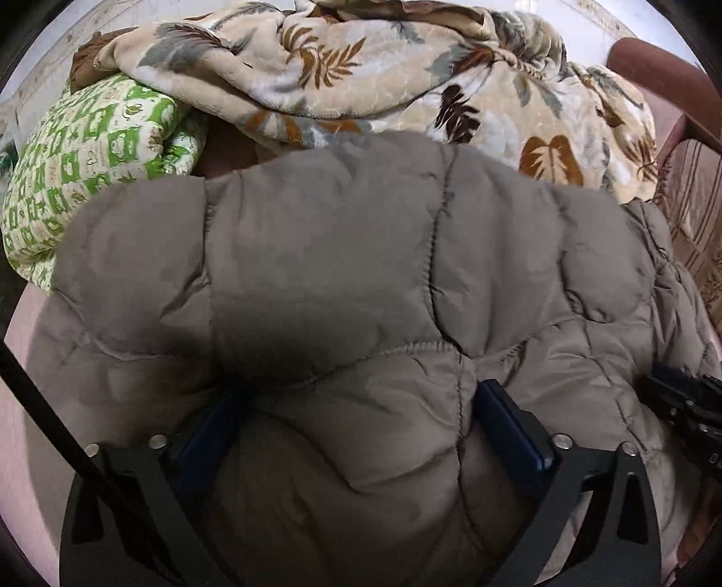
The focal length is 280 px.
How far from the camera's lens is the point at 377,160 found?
11.5 cm

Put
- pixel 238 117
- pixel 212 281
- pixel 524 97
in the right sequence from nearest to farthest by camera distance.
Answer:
pixel 212 281 < pixel 238 117 < pixel 524 97

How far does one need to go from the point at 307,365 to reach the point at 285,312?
22 mm

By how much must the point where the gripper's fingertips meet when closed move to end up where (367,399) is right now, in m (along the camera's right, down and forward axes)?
(0.003, 0.000, -0.037)

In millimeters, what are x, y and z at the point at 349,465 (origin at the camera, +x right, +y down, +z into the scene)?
(-3, 55, 82)

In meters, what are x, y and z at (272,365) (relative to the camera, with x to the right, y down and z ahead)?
(-0.033, 0.025, 0.102)

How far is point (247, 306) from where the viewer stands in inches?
3.98

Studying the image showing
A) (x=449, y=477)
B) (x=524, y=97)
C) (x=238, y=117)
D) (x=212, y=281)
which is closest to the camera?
(x=449, y=477)

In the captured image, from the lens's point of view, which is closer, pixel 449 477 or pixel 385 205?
pixel 449 477

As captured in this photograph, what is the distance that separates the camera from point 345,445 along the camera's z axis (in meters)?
0.085

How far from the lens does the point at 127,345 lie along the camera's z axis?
0.277ft

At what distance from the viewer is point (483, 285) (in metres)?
0.110

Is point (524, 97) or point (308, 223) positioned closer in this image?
point (308, 223)

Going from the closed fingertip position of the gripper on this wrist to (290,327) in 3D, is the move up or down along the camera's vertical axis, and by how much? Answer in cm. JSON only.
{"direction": "up", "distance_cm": 2.5}

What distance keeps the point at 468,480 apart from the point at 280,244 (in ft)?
0.383

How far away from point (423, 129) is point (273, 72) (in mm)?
172

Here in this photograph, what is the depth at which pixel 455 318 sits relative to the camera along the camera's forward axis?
0.354 feet

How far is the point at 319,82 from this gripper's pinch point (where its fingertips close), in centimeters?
28.9

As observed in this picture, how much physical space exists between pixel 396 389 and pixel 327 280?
1.85 inches

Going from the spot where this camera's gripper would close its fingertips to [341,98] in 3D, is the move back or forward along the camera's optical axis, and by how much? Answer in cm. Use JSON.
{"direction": "forward", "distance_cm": 10.5}

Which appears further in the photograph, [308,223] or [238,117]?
[238,117]

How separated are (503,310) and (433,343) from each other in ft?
0.118

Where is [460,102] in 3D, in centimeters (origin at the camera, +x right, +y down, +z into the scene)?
(12.0, -23.3, 25.0)

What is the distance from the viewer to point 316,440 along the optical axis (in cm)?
8.9

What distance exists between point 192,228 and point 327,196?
0.061 metres

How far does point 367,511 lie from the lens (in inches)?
2.90

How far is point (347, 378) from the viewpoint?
0.100 meters
